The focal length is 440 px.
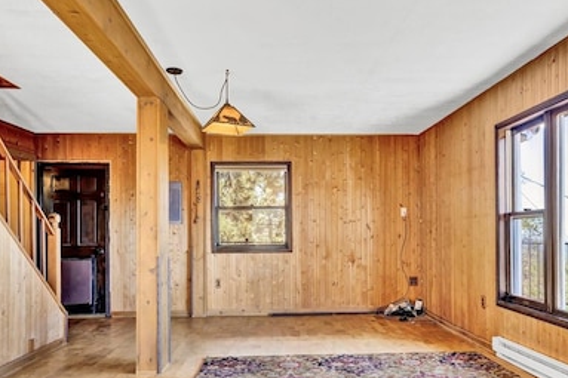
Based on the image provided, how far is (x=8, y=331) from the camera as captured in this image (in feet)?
12.2

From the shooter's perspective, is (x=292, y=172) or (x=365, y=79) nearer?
(x=365, y=79)

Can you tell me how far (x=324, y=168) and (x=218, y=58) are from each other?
10.5 ft

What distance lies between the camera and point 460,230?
5008 mm

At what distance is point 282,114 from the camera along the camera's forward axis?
5333 mm

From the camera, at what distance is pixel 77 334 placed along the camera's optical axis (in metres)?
5.15

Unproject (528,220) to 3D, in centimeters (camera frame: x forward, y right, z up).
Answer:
(388, 222, -29)

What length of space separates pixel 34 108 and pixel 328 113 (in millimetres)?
3372

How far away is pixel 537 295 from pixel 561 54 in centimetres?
202

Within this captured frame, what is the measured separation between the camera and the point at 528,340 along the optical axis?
11.8ft

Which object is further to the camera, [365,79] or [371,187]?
[371,187]

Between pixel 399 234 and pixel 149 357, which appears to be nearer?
pixel 149 357

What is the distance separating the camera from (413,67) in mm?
3787

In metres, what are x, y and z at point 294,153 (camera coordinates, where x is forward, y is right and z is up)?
(6.45, 0.16, 0.51)

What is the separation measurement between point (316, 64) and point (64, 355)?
11.9 feet

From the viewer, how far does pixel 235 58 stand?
3.56 meters

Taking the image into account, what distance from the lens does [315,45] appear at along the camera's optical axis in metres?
3.34

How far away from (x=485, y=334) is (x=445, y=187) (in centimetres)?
189

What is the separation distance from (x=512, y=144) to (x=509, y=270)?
121cm

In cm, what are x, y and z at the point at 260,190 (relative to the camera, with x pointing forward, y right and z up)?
(646, -34, -3)

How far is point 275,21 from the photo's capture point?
2.95m
